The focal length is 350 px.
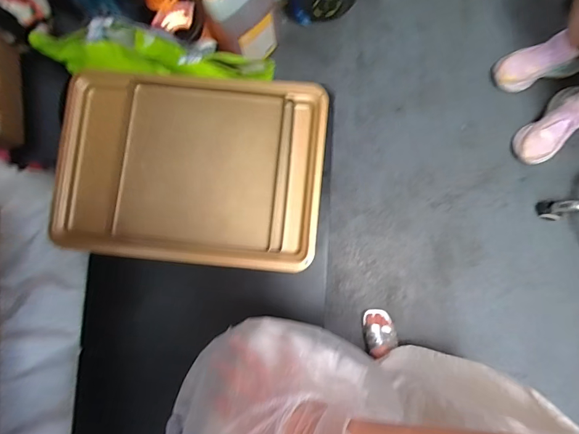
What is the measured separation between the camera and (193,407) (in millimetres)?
399

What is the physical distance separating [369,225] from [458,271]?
0.964 feet

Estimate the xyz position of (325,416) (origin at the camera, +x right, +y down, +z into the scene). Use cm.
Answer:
(3.1, 17.3, 30.6)

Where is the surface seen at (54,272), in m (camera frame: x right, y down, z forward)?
(-0.442, 0.105, 0.666)

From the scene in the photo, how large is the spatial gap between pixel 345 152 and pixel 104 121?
0.672 meters

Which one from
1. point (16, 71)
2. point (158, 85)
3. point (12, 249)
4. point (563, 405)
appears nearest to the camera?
point (12, 249)

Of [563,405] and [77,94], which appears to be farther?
[563,405]

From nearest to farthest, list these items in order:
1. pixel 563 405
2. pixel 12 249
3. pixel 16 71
pixel 12 249, pixel 16 71, pixel 563 405

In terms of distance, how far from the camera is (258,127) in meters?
0.627

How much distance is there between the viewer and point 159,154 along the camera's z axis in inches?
24.34

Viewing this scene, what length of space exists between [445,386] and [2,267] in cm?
83.0

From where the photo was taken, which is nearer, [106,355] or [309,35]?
[106,355]

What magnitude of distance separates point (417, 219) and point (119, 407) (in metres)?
0.901

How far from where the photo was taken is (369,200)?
3.562ft

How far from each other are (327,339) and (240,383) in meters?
0.116

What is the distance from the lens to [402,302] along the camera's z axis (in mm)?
1060

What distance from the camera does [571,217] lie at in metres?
1.078

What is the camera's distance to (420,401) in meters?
0.667

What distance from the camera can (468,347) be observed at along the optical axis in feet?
3.394

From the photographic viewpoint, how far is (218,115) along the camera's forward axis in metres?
0.634

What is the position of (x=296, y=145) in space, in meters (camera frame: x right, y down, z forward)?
(0.013, -0.129, 0.642)

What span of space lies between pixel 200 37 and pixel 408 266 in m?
0.875

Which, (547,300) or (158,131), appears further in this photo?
(547,300)
